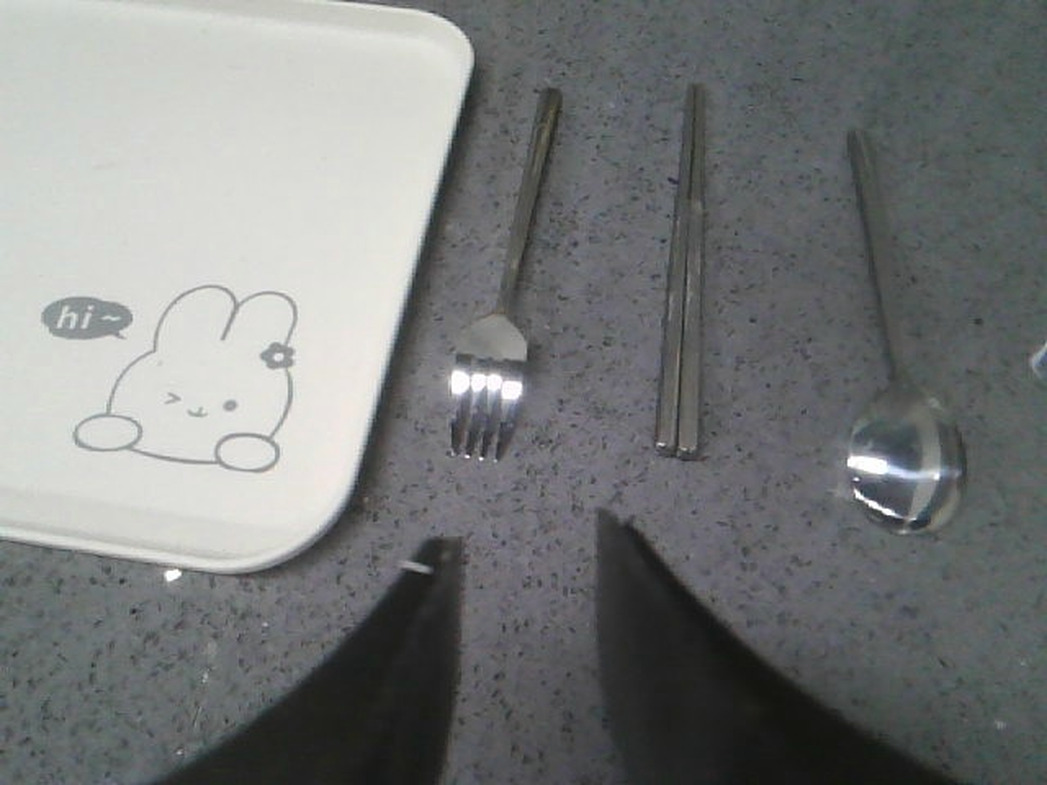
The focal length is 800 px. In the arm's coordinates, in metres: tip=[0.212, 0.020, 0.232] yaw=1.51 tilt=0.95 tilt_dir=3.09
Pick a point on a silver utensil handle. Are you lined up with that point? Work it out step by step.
Silver utensil handle: at (550, 98)
Where the gripper would land if lowered straight down: (548, 748)
Offset right in the image ≈ 0.009 m
Offset up in the image ≈ 0.260 m
Image right, in the arm's axes = (cos(yaw), sin(yaw)) = (cos(1.51), sin(1.51)) = (0.061, 0.998)
Image up, in the arm's axes = (-sin(yaw), cos(yaw)) = (-0.998, 0.061)
Move = offset right × image right + offset up × image up = 0.009 × (0.061, 0.998) + 0.260 × (-0.998, 0.061) = (-0.259, 0.025) m
Goal = tip + move = (0.212, 0.020) + (-0.259, 0.025) = (-0.047, 0.045) m
Length of the move = √((-0.259)² + 0.025²) = 0.260 m
Lined up (within 0.02 m)? 0.260 ≥ 0.02, so no
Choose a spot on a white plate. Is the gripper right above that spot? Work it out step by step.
White plate: at (220, 167)
Where the gripper would land if lowered straight down: (548, 748)
Offset right in the image ≈ -0.128 m
Offset up in the image ≈ 0.219 m
Image right, in the arm's axes = (cos(yaw), sin(yaw)) = (cos(1.51), sin(1.51)) = (0.061, 0.998)
Image up, in the arm's axes = (-sin(yaw), cos(yaw)) = (-0.998, 0.061)
Move = offset right × image right + offset up × image up = -0.128 × (0.061, 0.998) + 0.219 × (-0.998, 0.061) = (-0.226, -0.114) m
Goal = tip + move = (0.212, 0.020) + (-0.226, -0.114) = (-0.014, -0.094) m
Length of the move = √((-0.226)² + (-0.114)²) = 0.253 m
Lined up (within 0.02 m)? 0.253 ≥ 0.02, so no
